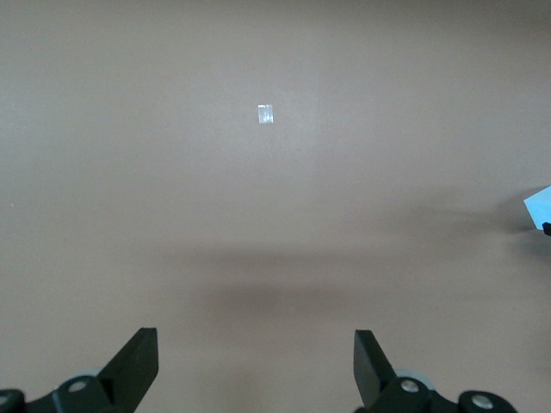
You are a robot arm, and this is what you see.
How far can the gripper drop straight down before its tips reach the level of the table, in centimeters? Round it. 43
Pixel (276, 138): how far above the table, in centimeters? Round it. 0
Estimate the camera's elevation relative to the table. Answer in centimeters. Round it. 59
